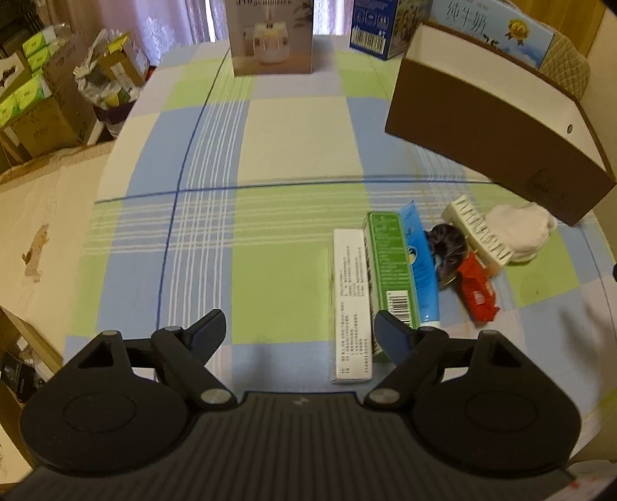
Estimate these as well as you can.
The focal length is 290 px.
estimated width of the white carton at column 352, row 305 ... 2.7 centimeters
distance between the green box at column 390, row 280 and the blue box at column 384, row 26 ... 49.4 centimeters
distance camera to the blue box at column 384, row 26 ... 41.2 centimeters
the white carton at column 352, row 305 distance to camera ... 21.0 centimeters
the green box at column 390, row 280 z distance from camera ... 20.2 centimeters
